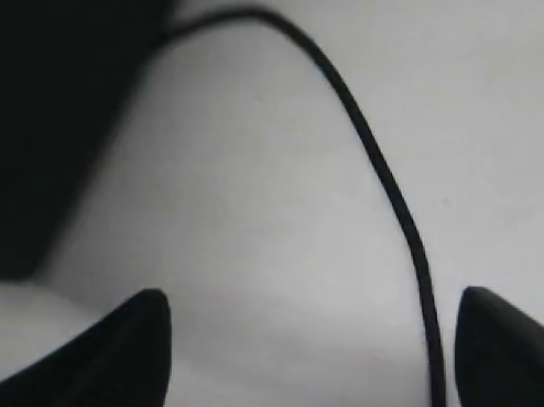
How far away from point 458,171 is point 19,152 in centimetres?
21.6

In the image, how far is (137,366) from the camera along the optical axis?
0.101 metres

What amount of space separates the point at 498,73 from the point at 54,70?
222mm

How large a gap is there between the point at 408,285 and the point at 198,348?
4.59 inches

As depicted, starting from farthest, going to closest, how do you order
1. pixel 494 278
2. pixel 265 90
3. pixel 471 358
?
pixel 265 90, pixel 494 278, pixel 471 358

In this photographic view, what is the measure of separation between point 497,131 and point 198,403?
208mm

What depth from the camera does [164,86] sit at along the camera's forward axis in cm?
32.5

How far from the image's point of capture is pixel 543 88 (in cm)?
26.5

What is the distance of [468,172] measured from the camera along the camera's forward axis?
0.884ft

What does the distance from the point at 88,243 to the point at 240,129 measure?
0.112 meters

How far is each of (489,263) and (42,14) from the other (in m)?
0.244

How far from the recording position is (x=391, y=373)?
26.5cm

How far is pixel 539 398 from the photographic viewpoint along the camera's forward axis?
0.082 metres

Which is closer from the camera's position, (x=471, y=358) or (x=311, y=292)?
(x=471, y=358)

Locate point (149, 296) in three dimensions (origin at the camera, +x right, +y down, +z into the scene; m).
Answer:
(-0.025, 0.019, 0.111)

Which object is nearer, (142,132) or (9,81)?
(9,81)

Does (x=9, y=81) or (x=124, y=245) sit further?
(x=124, y=245)

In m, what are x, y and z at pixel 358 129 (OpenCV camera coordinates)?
(0.046, -0.040, 0.286)

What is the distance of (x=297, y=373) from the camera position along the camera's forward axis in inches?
10.95

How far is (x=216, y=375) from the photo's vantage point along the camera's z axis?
0.290 metres

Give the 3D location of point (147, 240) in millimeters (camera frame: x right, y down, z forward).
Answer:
(-71, 21, 314)

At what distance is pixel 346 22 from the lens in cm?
29.8

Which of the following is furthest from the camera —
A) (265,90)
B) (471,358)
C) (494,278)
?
(265,90)
